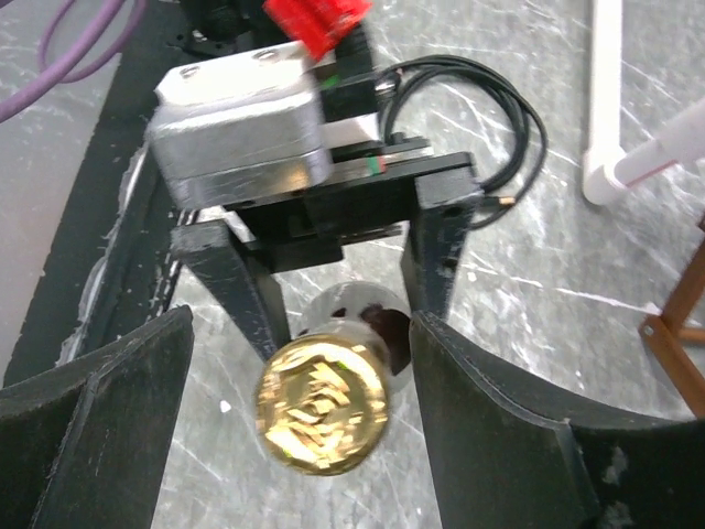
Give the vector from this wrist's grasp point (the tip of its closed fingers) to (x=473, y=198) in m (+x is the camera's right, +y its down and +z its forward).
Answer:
(0.058, -0.041, 0.020)

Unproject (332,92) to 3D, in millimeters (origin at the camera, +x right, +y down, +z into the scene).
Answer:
(-5, -42, 116)

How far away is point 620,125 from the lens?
47.8 centimetres

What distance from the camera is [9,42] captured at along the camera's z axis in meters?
0.451

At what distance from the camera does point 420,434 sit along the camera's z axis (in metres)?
0.409

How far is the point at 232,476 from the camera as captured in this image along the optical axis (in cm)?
39.1

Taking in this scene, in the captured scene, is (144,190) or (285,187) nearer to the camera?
(285,187)

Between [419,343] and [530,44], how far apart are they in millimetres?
451

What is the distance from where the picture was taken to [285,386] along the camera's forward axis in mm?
96

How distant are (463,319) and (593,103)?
0.781ft

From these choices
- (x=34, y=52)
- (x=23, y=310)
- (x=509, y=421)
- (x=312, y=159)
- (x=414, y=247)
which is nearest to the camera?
(x=509, y=421)

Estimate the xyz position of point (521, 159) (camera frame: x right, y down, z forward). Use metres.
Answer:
(0.155, -0.097, 0.452)

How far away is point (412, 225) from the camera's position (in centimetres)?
18.9

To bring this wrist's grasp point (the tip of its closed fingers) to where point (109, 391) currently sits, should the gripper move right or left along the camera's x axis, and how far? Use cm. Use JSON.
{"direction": "left", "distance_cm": 3.2}

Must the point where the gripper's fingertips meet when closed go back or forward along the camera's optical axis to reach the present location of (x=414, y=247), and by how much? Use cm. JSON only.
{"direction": "forward", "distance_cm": 4.4}

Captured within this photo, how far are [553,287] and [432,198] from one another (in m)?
0.317

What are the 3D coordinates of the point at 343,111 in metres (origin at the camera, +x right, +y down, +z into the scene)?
(-0.003, -0.039, 0.121)

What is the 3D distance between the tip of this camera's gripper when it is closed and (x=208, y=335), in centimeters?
28.9

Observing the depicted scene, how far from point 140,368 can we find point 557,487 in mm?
88

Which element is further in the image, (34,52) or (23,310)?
(34,52)

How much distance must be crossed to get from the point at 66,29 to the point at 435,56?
1.221 feet

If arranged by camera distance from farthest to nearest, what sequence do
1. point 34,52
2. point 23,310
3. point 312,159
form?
point 34,52 → point 23,310 → point 312,159

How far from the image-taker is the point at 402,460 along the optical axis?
40.3 centimetres

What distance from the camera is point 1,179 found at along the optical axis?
42.3 centimetres

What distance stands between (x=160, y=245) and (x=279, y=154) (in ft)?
1.133

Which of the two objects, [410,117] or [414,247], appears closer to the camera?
[414,247]

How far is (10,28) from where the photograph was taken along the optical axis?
1.491 ft
